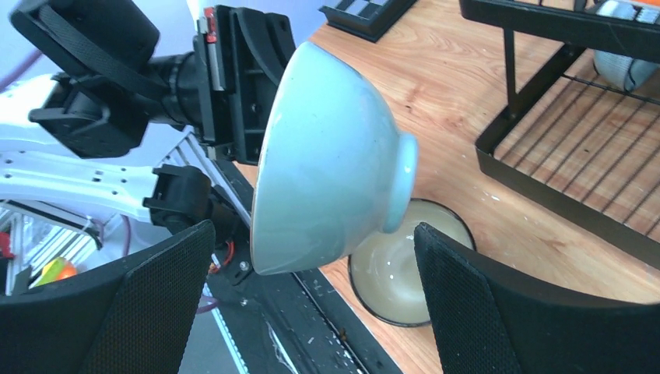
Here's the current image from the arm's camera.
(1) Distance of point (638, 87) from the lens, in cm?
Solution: 36.6
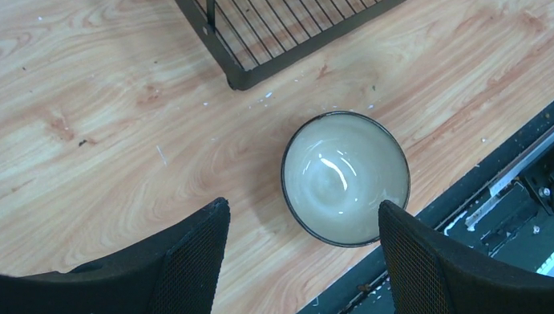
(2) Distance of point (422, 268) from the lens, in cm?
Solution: 9.0
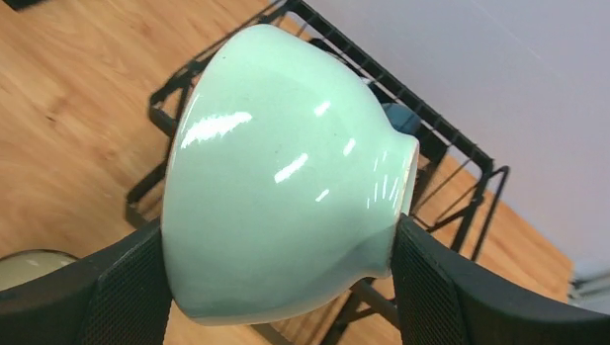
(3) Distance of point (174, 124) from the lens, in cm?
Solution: 31.2
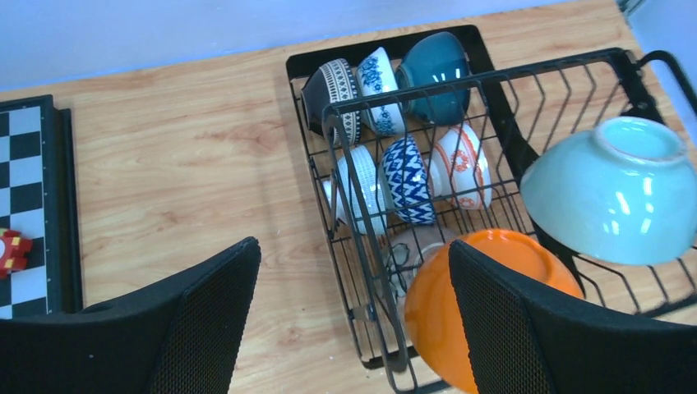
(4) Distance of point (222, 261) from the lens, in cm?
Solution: 11.3
